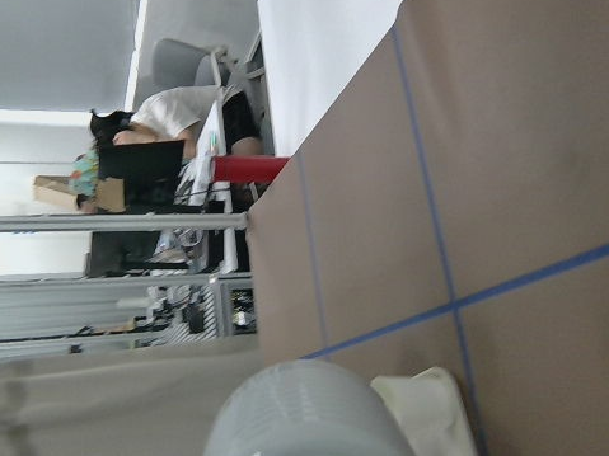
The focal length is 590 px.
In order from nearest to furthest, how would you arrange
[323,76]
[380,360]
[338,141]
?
1. [380,360]
2. [338,141]
3. [323,76]

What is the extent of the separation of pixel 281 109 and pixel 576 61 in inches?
43.19

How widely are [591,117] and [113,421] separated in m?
1.679

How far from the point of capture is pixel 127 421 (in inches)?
71.70

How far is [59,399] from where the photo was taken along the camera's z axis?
1.772m

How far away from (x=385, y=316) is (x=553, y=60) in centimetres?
44.1

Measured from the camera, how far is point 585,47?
534 millimetres

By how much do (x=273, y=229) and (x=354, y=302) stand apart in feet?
1.370

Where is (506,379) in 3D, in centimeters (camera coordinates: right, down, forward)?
(21.3, 16.0, 64.5)

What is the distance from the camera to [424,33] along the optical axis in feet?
2.503

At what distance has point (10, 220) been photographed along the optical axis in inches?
51.99

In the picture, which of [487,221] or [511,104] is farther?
[487,221]

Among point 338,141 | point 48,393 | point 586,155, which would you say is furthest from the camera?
point 48,393

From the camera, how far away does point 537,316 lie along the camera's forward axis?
0.601 meters

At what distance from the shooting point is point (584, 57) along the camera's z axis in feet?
1.752

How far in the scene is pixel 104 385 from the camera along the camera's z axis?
71.85 inches

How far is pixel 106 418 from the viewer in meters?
1.802

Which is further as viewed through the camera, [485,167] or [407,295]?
[407,295]

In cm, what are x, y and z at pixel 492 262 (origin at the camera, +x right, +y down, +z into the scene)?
(20.4, 3.7, 65.7)

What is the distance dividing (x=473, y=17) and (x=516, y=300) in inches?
12.53

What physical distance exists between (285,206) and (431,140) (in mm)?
553

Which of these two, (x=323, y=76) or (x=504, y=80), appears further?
(x=323, y=76)

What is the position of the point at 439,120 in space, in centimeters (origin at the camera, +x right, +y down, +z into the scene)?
(16.7, -13.5, 74.0)
